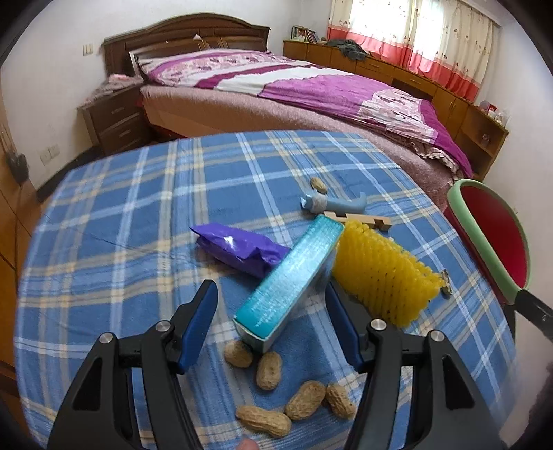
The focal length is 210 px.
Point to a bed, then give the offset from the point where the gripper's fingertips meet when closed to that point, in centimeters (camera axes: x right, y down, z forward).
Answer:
[311, 89], offset (15.4, -60.6, 60.0)

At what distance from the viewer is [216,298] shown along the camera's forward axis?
0.377 feet

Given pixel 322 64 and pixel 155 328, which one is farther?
pixel 322 64

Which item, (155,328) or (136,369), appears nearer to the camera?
(155,328)

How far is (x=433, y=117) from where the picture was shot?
2.624 feet

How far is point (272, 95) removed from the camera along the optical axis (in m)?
0.768

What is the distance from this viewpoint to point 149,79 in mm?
1083

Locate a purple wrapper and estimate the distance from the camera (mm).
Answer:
[242, 249], 149 mm

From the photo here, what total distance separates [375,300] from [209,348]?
0.118 m

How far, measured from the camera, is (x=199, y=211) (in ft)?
0.649

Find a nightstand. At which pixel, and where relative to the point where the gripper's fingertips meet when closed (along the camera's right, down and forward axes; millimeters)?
(114,120), offset (-1095, -776, 878)

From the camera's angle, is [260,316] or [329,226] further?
[329,226]

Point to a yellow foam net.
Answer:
(380, 273)

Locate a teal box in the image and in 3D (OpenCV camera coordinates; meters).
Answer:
(290, 277), at (0.009, 0.025, 0.107)

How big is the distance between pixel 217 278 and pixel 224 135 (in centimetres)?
24.3

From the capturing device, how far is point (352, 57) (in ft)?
6.626

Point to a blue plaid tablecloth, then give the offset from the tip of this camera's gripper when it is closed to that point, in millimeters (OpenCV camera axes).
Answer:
(138,214), offset (-140, -50, 57)

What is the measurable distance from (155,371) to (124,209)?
0.200 metres

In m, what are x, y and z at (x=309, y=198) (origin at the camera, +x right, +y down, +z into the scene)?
(0.034, -0.029, 0.199)

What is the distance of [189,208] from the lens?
19.9 cm

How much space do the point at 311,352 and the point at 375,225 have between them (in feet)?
0.469

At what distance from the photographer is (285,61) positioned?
172.7 cm

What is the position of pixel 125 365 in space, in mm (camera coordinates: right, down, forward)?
(-61, 56, 57)
